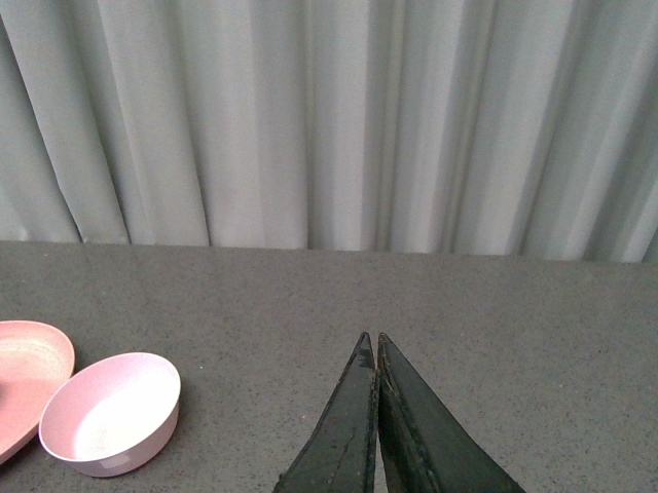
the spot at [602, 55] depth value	57 cm
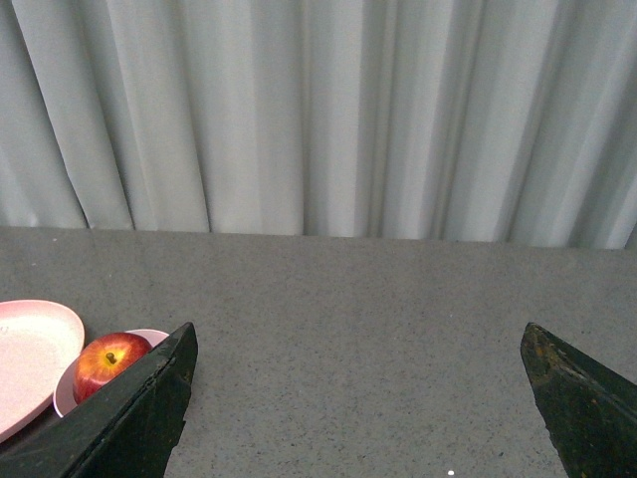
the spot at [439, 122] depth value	63 cm
